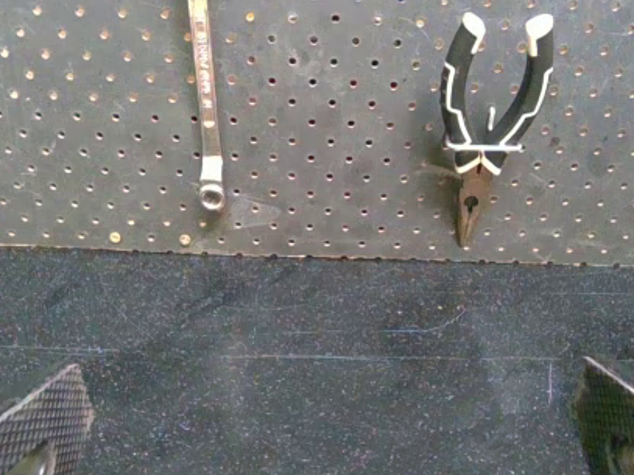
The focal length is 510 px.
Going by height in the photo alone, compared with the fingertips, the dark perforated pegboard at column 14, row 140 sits higher.
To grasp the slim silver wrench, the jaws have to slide left.
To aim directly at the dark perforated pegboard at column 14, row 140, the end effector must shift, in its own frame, down.
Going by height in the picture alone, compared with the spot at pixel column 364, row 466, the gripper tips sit higher.
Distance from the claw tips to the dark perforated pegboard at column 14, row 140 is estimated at 0.33 meters.
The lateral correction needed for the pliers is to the right.
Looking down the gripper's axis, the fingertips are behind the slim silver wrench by 0.25 meters.
